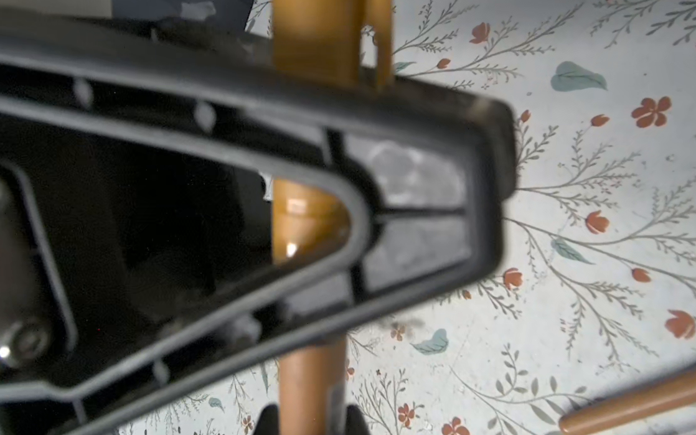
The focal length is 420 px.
Pixel [691, 347] is at a depth of 20.2 centimeters.
From the viewpoint of this photo, pixel [623, 199] is 23.1 centimeters away.
The distance from pixel [589, 267] to pixel [473, 389] is 9.4 centimeters.
